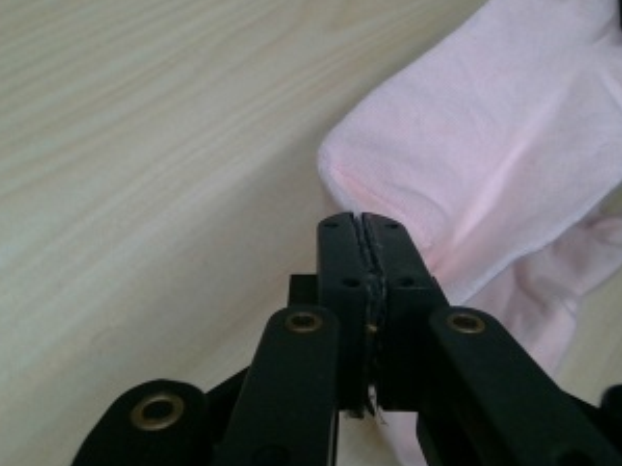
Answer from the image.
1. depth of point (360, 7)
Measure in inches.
about 11 inches
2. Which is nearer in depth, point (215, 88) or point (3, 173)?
point (3, 173)
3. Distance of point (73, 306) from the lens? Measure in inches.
about 7 inches
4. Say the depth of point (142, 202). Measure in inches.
about 8 inches
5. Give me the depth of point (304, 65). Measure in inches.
about 10 inches
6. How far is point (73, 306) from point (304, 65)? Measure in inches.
about 6 inches
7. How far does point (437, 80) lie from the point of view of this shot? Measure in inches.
about 6 inches
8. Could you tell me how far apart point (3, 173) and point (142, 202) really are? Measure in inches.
about 2 inches
